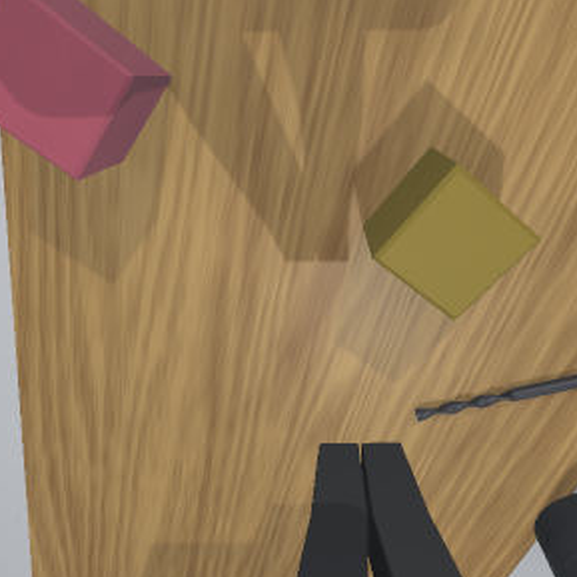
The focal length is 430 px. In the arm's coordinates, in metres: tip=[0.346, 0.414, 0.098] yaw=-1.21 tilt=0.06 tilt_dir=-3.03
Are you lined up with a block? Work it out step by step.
Block: pixel (446, 234)
Going straight down, the gripper lands at: (345, 325)
Gap right in the picture ~ 0.025 m
Gap up in the picture ~ 0.048 m
Picture right, in the arm's axes = (cos(yaw), sin(yaw)) = (cos(-1.21), sin(-1.21)) = (0.353, -0.936)
Picture up, in the arm's axes = (-sin(yaw), cos(yaw)) = (0.936, 0.353)
Move = gap right * picture right + gap up * picture up = 0.025 * (0.353, -0.936) + 0.048 * (0.936, 0.353) = (0.054, -0.006) m
New position = tip + move = (0.346, 0.414) + (0.054, -0.006) = (0.400, 0.408) m
Length of the move = sqrt(0.054**2 + (-0.006)**2) = 0.054 m
Lined up (within 0.02 m)? 0.054 >= 0.02, so no
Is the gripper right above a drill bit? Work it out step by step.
Drill bit: pixel (512, 394)
Going straight down, the gripper lands at: (345, 325)
Gap right in the picture ~ 0.069 m
Gap up in the picture ~ -0.032 m
Picture right, in the arm's axes = (cos(yaw), sin(yaw)) = (cos(-1.21), sin(-1.21)) = (0.353, -0.936)
Picture up, in the arm's axes = (-sin(yaw), cos(yaw)) = (0.936, 0.353)
Move = gap right * picture right + gap up * picture up = 0.069 * (0.353, -0.936) + (-0.032) * (0.936, 0.353) = (-0.006, -0.076) m
New position = tip + move = (0.346, 0.414) + (-0.006, -0.076) = (0.340, 0.338) m
Length of the move = sqrt((-0.006)**2 + (-0.076)**2) = 0.076 m
Lined up (within 0.02 m)? 0.076 >= 0.02, so no
